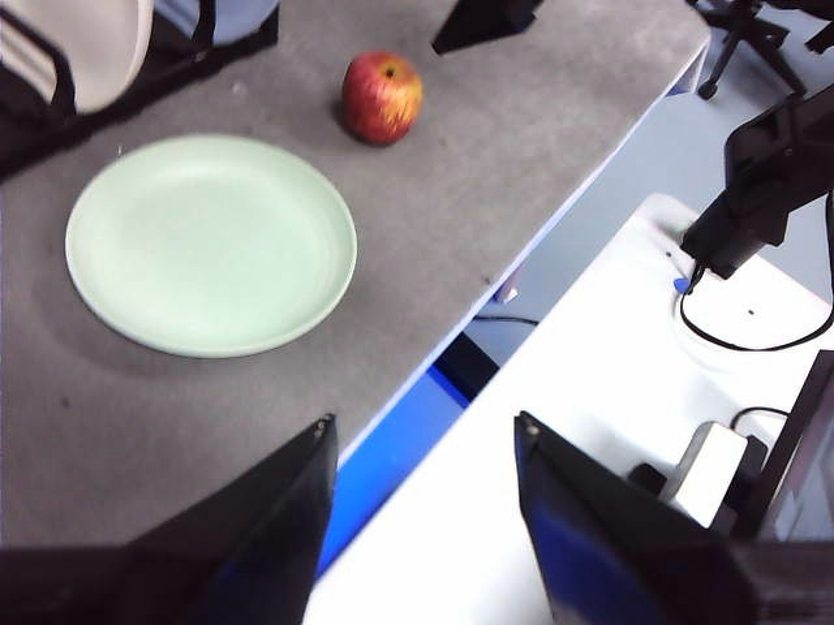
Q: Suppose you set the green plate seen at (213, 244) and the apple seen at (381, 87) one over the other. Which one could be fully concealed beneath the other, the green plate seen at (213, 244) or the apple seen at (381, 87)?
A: The apple.
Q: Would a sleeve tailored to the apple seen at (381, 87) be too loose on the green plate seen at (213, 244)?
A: No.
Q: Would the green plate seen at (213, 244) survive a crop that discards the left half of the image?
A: No.
